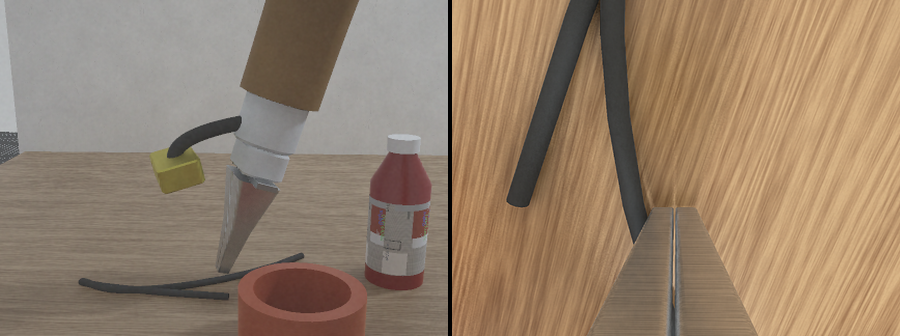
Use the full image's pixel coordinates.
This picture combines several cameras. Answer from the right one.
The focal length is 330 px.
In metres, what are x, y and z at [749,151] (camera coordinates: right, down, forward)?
(0.024, -0.005, 0.107)

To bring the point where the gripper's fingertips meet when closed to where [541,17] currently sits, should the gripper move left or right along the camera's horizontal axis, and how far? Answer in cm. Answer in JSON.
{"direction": "left", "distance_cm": 3.9}

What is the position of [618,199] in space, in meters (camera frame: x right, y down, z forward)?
(-0.019, 0.010, 0.109)

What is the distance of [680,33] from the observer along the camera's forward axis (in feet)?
0.321

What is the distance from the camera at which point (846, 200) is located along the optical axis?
112 millimetres

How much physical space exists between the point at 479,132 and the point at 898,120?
0.134 meters

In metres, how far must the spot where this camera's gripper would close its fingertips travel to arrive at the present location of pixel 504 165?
0.057

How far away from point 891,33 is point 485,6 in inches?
4.76

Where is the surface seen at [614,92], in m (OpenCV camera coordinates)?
(-0.018, -0.022, 0.095)

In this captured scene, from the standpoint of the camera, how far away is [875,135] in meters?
0.107

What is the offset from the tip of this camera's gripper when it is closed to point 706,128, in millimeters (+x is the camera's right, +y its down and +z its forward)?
(10, -29, 0)

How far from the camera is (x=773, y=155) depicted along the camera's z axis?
0.353 ft

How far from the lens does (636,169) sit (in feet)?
0.333

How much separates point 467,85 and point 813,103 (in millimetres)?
107

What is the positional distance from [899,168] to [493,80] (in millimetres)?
133

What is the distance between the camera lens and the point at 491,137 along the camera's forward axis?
0.103 meters

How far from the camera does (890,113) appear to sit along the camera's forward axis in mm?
106

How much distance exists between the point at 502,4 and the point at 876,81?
0.377ft

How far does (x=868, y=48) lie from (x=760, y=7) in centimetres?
3.6

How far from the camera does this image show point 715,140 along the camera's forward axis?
106 mm

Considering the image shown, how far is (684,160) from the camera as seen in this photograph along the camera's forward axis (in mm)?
107
